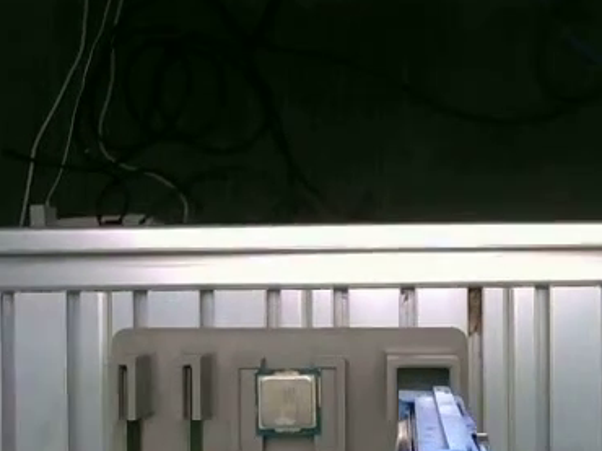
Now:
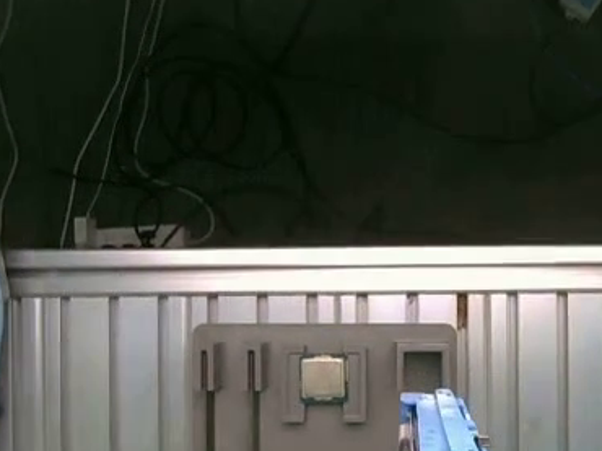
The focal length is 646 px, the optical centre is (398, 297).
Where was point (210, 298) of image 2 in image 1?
[137, 294]
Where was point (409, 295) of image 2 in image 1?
[403, 289]
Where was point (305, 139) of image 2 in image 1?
[288, 118]
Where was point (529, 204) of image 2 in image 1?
[536, 190]
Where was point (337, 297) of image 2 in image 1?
[307, 292]
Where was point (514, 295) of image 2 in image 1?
[545, 289]
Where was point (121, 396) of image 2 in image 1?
[17, 426]
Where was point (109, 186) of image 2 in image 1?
[71, 171]
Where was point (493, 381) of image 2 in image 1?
[517, 407]
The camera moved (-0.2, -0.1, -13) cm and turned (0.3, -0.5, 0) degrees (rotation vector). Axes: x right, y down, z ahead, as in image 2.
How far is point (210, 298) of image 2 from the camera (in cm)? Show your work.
Match in image 1: (137, 294)
Lens distortion: small
With the camera's turn undone = (137, 294) rotated by (-0.3, 0.5, 0) degrees = (144, 297)
Shift in x = 144 - 210 = -66 px
Pixels from centre = 144 - 398 = -254 px
Depth = (focal length * move right - pixels from centre * move ahead) / shift = (646 * (-0.2) - (-254) * (-13)) / (-66) = (-129.2 - 3302) / (-66) = -3431.2 / (-66) = 52.0 cm
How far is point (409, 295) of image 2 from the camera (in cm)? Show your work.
Match in image 1: (403, 289)
Lens distortion: small
With the camera's turn undone = (403, 289) rotated by (-0.3, 0.5, 0) degrees = (409, 292)
Shift in y = 292 - 295 = -3 px, too small to triangulate
Depth by eye: about 51.3 cm
